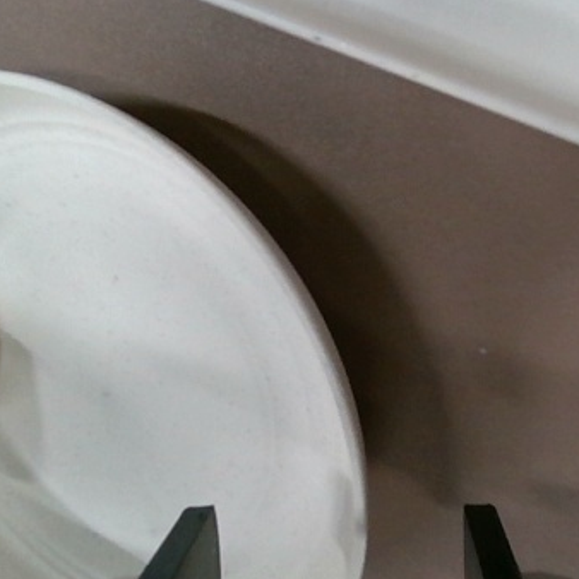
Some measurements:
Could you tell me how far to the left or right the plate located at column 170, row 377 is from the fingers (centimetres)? Roughly 5.2 centimetres to the left for the plate located at column 170, row 377.
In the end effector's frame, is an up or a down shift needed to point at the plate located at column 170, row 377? For pointing at the plate located at column 170, row 377, the required vertical shift in the gripper's own frame is up.
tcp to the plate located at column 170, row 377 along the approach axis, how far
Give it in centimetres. About 3.9 centimetres.
